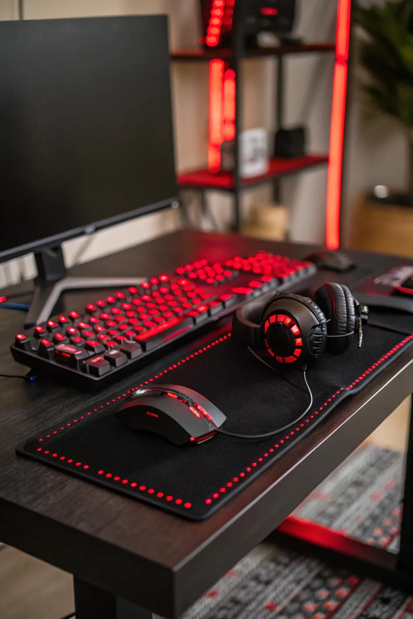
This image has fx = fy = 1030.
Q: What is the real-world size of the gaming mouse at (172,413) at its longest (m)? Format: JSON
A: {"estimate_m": 0.1}
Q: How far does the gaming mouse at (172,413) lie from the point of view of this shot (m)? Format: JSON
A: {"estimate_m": 1.1}
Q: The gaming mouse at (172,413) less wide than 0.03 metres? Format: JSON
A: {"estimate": false}
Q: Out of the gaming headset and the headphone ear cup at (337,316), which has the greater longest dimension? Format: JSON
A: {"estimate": "gaming headset"}
